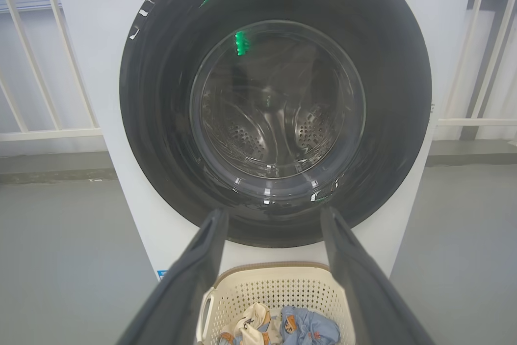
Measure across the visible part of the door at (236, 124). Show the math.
Real size ≈ 46.3 cm
Edges: (123, 124), (426, 124)
Size in the image = 426 - 123 = 303 px
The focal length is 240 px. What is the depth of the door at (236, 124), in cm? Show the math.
Depth = focal length * real size / size in the image = 240 * 46.3 / 303 = 36.7 cm
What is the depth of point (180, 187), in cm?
41.7
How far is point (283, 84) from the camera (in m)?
0.418
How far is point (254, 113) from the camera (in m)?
0.447
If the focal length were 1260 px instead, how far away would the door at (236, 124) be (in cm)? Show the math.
Depth = focal length * real size / size in the image = 1260 * 46.3 / 303 = 192.5 cm
